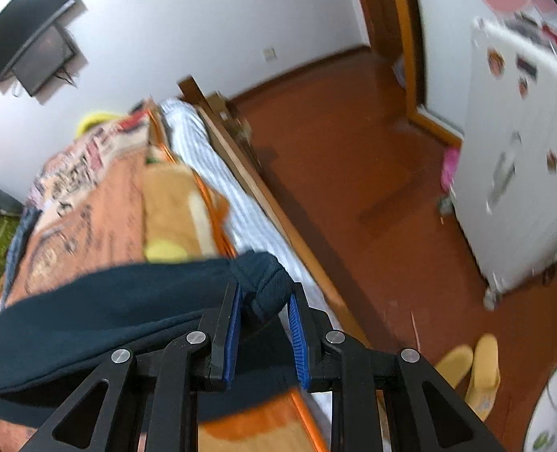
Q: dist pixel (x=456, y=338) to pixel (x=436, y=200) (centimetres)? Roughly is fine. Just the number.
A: 47
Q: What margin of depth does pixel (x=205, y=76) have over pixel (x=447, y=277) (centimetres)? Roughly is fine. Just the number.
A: 73
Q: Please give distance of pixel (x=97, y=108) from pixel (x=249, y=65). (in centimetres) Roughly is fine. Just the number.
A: 105
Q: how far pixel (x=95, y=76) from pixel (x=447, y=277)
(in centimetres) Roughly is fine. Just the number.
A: 194
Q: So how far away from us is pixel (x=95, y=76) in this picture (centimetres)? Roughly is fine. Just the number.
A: 97
